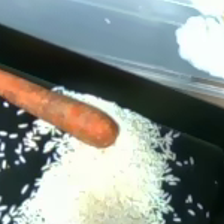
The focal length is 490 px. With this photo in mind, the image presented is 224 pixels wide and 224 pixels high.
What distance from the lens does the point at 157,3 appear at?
1.106 feet

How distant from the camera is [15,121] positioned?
38.8cm

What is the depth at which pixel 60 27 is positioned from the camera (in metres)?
0.398

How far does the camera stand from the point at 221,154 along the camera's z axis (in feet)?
1.226

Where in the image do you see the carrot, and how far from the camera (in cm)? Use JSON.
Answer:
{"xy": [45, 105], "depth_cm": 37.0}

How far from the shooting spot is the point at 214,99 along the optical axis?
0.403 meters

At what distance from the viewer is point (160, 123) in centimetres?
38.6

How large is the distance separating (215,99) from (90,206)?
0.457ft

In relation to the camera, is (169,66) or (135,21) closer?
(135,21)

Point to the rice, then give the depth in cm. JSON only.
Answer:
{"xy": [99, 192], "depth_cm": 35.7}

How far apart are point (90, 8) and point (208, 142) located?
13.4cm

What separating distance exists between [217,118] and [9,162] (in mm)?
156

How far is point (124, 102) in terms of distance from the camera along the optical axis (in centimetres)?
38.9

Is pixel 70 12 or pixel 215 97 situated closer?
pixel 70 12

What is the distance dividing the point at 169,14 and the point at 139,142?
0.328ft

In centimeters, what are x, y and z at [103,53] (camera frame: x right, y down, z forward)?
(-0.5, -4.8, 41.5)

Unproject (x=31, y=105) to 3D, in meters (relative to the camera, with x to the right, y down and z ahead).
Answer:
(-0.057, -0.004, 0.376)

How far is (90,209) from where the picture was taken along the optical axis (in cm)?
35.1
